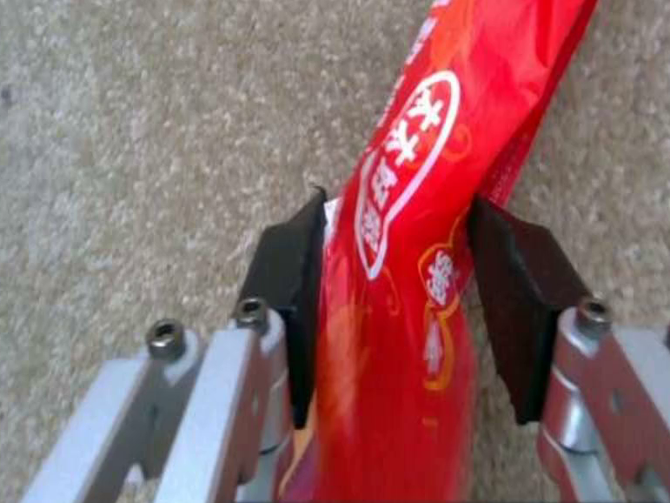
Depth estimate for the red wrapper at (x=432, y=176), please. Report lengths in inches. Digits only. -> 4.1
depth of point (x=23, y=94)
Report lengths in inches. Digits only. -> 8.7
What depth would a depth sensor at the camera report for point (x=203, y=280) in inches? Digits only. -> 6.6
Which is further off, point (x=449, y=206) or point (x=273, y=298)? -> point (x=449, y=206)
